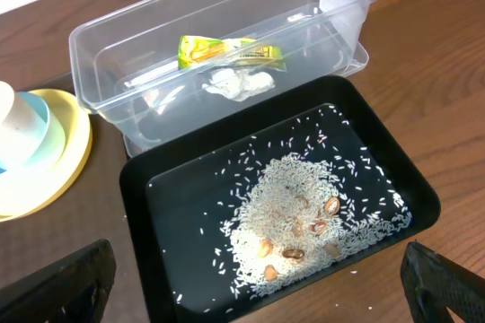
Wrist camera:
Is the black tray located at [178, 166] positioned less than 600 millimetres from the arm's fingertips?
Yes.
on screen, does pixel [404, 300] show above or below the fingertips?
Below.
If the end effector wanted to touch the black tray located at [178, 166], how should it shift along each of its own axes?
89 millimetres to the left; 75 millimetres down; 231 millimetres forward.
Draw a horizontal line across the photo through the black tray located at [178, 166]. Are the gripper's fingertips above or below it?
Below.
